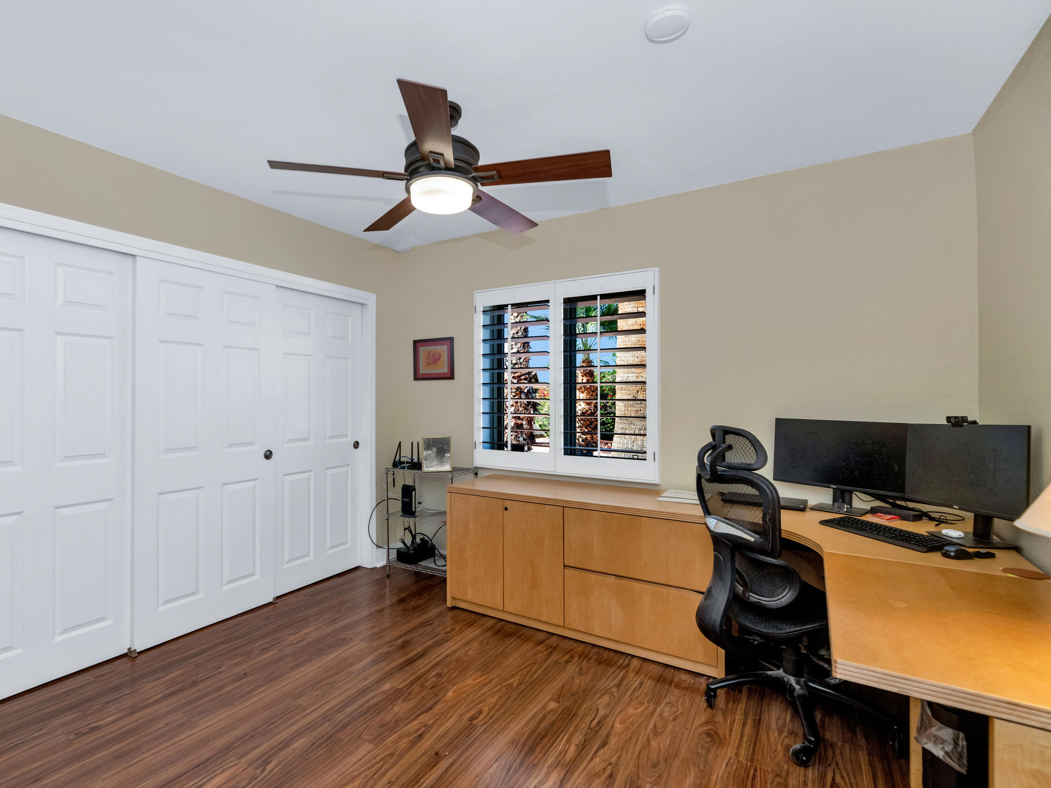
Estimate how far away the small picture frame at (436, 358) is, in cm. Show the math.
Endpoints: (433, 338), (433, 380)
True span ≈ 31.3 cm
Span in the image = 380 - 338 = 42 px
Focal length ≈ 490 px
Depth = focal length × true span / span in the image = 490 × 31.3 / 42 = 365.2 cm
